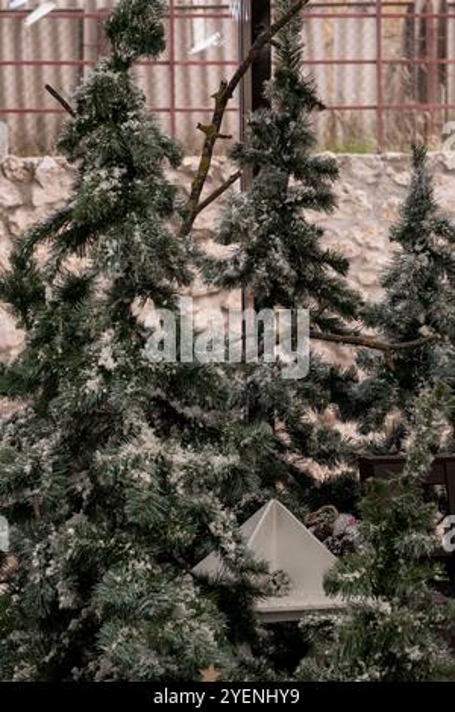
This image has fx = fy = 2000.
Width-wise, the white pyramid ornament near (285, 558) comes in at 1 foot.
